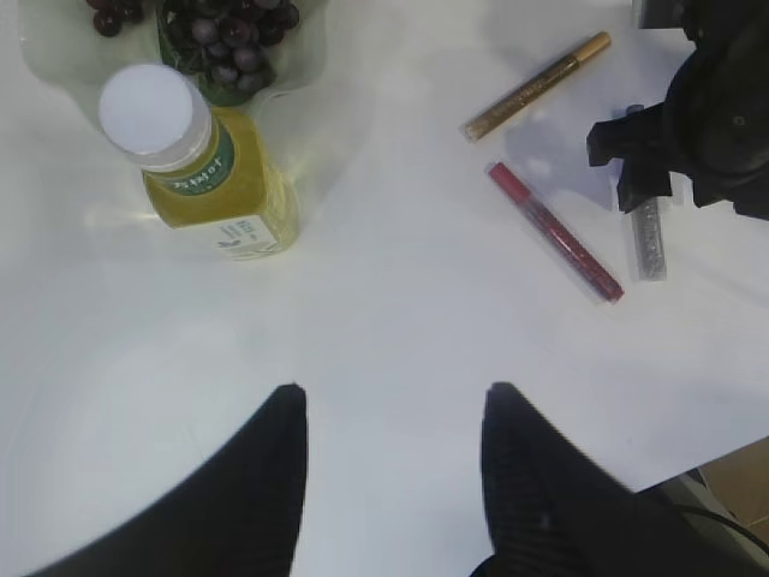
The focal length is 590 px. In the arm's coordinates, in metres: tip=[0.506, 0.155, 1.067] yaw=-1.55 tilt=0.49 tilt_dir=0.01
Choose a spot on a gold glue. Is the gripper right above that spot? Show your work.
Gold glue: at (536, 84)
Spot straight below the gripper: (386, 365)
Offset right in the picture ~ 0.109 m
Offset up in the picture ~ 0.207 m
Picture right, in the arm's axes = (cos(yaw), sin(yaw)) = (cos(-1.55), sin(-1.55)) = (0.021, -1.000)
Picture up, in the arm's axes = (-sin(yaw), cos(yaw)) = (1.000, 0.021)
Move = offset right * picture right + offset up * picture up = 0.109 * (0.021, -1.000) + 0.207 * (1.000, 0.021) = (0.209, -0.105) m
Goal = tip + move = (0.506, 0.155) + (0.209, -0.105) = (0.715, 0.050) m
Length of the move = sqrt(0.209**2 + (-0.105)**2) = 0.234 m
Lined up (within 0.02 m)? 0.234 >= 0.02, so no
